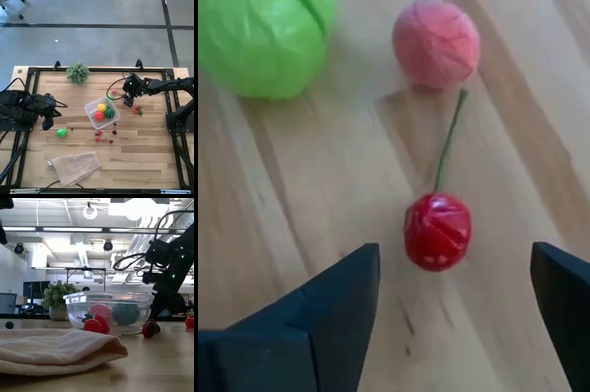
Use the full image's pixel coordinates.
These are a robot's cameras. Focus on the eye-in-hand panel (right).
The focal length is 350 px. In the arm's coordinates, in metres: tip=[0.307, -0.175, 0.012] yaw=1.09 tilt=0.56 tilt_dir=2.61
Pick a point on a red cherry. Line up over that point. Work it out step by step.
Red cherry: at (438, 231)
Going straight down, the gripper lands at: (457, 258)
Offset right in the image ≈ -0.006 m
Offset up in the image ≈ 0.008 m
Image right, in the arm's axes = (cos(yaw), sin(yaw)) = (cos(1.09), sin(1.09)) = (0.462, 0.887)
Image up, in the arm's axes = (-sin(yaw), cos(yaw)) = (-0.887, 0.462)
Move = offset right × image right + offset up × image up = -0.006 × (0.462, 0.887) + 0.008 × (-0.887, 0.462) = (-0.010, -0.002) m
Goal = tip + move = (0.307, -0.175) + (-0.010, -0.002) = (0.297, -0.177) m
Distance to move = √((-0.010)² + (-0.002)²) = 0.010 m
Lined up before moving (within 0.02 m)? 0.010 < 0.02, so yes
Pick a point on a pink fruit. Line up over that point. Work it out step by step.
Pink fruit: at (436, 42)
Going straight down, the gripper lands at: (457, 258)
Offset right in the image ≈ -0.007 m
Offset up in the image ≈ 0.071 m
Image right, in the arm's axes = (cos(yaw), sin(yaw)) = (cos(1.09), sin(1.09)) = (0.462, 0.887)
Image up, in the arm's axes = (-sin(yaw), cos(yaw)) = (-0.887, 0.462)
Move = offset right × image right + offset up × image up = -0.007 × (0.462, 0.887) + 0.071 × (-0.887, 0.462) = (-0.066, 0.027) m
Goal = tip + move = (0.307, -0.175) + (-0.066, 0.027) = (0.241, -0.148) m
Distance to move = √((-0.066)² + 0.027²) = 0.071 m
Lined up before moving (within 0.02 m)? 0.071 ≥ 0.02, so no
